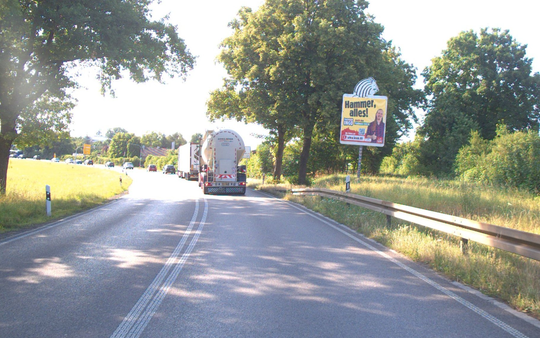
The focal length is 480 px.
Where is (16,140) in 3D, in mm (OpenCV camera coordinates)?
(-11202, -1210, 21229)

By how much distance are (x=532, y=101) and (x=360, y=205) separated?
4369cm

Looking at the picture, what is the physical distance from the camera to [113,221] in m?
14.2

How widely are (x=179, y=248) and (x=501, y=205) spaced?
815cm

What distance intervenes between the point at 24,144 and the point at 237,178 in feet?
36.9

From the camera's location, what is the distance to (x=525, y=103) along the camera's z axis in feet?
162

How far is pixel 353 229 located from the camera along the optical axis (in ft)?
42.0

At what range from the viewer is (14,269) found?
24.3 feet

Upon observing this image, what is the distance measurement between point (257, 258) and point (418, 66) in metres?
55.1

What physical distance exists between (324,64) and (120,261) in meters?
23.3

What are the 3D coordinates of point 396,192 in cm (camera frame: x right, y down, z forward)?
(431, 77, 1631)

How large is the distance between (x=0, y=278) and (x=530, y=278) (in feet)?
23.2

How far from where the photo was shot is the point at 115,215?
51.4ft

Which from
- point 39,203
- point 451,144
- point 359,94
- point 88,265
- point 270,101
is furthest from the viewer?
point 451,144

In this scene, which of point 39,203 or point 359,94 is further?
point 359,94

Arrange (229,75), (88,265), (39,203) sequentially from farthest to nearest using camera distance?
(229,75) → (39,203) → (88,265)

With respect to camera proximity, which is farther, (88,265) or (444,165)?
(444,165)

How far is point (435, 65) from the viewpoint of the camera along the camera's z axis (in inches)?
2077

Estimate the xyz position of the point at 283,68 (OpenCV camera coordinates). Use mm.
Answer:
(861, -6131, 30656)

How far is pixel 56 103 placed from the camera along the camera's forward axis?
23170mm

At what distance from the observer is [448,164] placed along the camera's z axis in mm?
46218

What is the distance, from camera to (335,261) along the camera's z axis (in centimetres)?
821

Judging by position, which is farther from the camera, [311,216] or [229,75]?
[229,75]
